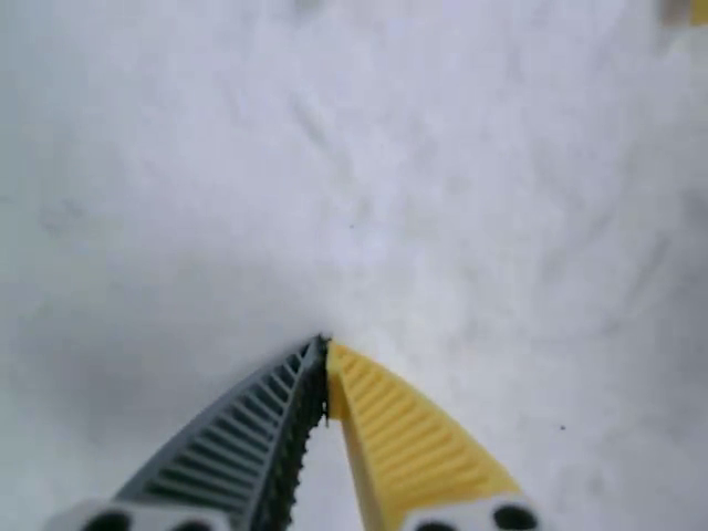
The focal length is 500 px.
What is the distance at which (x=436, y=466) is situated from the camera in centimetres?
8.8

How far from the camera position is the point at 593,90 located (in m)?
0.104

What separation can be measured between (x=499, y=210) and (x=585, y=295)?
29mm

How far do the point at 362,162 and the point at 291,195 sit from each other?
0.058 feet

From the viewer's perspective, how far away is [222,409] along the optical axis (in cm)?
9.7

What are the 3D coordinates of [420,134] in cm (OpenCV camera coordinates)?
(1.4, -2.9, 10.8)

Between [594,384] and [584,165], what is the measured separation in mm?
53

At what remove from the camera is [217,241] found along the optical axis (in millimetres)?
116

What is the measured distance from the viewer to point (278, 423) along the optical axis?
9.6 cm

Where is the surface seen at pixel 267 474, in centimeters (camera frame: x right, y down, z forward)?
(-1.4, 3.4, 8.3)

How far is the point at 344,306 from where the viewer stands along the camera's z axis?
0.119 m

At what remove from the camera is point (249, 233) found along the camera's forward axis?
4.55 inches

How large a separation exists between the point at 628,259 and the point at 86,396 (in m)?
0.136

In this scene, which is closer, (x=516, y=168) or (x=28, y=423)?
(x=516, y=168)

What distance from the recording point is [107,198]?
11.5 centimetres

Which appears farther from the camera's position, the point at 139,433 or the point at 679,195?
the point at 139,433

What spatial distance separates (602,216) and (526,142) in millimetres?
24

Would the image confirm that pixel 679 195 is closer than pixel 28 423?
Yes

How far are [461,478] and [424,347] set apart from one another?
4.0cm

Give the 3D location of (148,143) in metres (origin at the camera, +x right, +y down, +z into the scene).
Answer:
(-0.045, -0.027, 0.111)

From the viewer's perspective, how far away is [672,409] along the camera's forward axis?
4.84 inches
